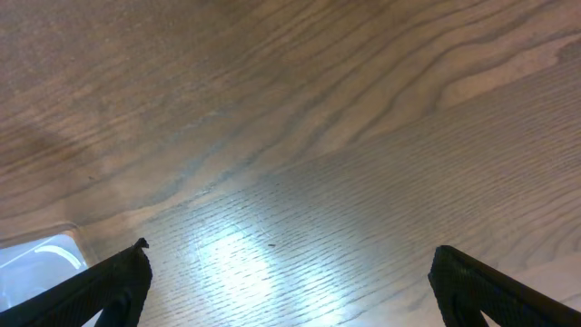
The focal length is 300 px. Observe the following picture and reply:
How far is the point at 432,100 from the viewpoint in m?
0.238

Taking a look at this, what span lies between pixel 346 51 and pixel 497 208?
19.6 centimetres

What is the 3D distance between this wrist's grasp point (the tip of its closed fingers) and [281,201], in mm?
157

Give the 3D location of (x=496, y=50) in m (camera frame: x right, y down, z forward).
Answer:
(0.165, -0.089, 0.231)

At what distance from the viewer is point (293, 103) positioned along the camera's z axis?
0.765ft

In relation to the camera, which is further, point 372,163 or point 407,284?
point 407,284

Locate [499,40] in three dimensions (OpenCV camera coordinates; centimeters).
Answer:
(16.7, -9.6, 22.9)

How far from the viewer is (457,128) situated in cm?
24.4

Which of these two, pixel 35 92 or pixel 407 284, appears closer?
pixel 35 92

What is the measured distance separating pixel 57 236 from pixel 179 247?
0.338ft

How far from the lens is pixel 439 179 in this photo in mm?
254

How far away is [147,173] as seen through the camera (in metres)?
0.241

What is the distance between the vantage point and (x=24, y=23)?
21.1 centimetres

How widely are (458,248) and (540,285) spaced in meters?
0.098

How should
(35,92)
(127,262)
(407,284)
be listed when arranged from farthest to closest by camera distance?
(407,284) > (35,92) > (127,262)

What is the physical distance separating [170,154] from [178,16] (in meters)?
0.105

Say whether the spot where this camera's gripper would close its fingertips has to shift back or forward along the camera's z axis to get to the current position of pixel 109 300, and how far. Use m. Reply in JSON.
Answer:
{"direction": "back", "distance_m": 0.017}

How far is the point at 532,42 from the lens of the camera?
231mm

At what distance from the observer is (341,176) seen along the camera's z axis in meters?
0.249

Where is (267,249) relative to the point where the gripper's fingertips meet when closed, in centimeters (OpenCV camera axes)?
(-1.8, 4.2, 16.7)

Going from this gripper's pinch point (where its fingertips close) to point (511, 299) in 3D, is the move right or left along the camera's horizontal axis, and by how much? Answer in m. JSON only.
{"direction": "right", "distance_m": 0.048}

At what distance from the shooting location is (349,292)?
27.6cm

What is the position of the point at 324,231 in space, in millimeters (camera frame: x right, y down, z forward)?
(32, 61, 260)

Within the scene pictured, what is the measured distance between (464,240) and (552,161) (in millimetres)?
101

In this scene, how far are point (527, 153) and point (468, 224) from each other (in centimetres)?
7.9

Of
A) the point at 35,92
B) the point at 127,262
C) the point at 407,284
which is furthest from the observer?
the point at 407,284
